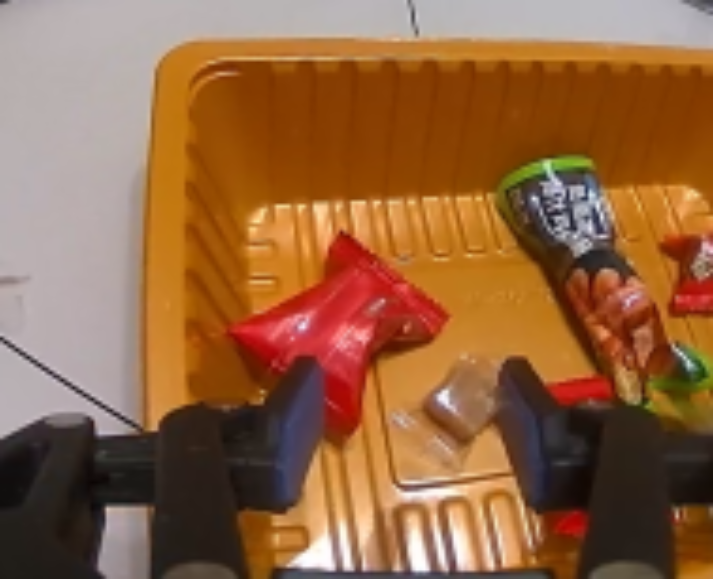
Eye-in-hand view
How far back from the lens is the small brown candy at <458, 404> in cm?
25.0 centimeters
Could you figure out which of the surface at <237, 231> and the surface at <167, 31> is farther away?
The surface at <167, 31>
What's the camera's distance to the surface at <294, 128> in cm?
27.7 centimeters
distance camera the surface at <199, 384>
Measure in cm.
20.1 centimeters
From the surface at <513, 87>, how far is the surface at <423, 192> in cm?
6.1 centimeters
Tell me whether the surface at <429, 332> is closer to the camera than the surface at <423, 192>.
Yes
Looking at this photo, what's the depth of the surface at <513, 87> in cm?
27.6 centimeters
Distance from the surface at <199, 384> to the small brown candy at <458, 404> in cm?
9.4 centimeters
